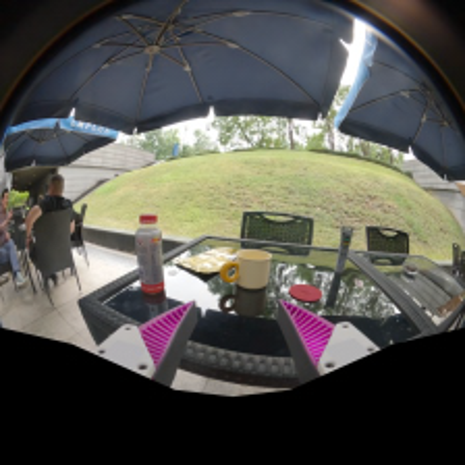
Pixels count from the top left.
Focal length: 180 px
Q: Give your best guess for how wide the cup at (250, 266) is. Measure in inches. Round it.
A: 4
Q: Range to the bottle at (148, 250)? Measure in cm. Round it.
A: 34
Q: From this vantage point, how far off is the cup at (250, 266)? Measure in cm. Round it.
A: 42
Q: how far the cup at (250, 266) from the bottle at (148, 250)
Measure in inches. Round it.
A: 9
